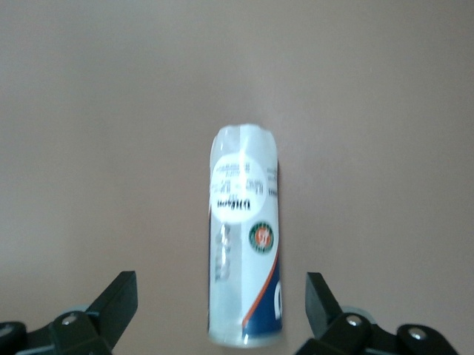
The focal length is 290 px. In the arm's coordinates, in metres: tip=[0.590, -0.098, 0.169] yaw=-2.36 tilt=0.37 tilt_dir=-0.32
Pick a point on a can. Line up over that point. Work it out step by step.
Can: at (244, 319)
Going straight down, the gripper lands at: (249, 274)
Offset right in the picture ≈ -0.006 m
Offset up in the picture ≈ -0.040 m
Picture right, in the arm's axes = (cos(yaw), sin(yaw)) = (cos(-2.36), sin(-2.36)) = (-0.710, -0.704)
Picture up, in the arm's axes = (-sin(yaw), cos(yaw)) = (0.704, -0.710)
Move = offset right × picture right + offset up × picture up = -0.006 × (-0.710, -0.704) + (-0.040) × (0.704, -0.710) = (-0.024, 0.033) m
Target = tip + move = (0.590, -0.098) + (-0.024, 0.033) = (0.566, -0.065) m
Length of the move = √((-0.024)² + 0.033²) = 0.041 m
Lined up before the move (within 0.02 m)? 0.041 ≥ 0.02, so no
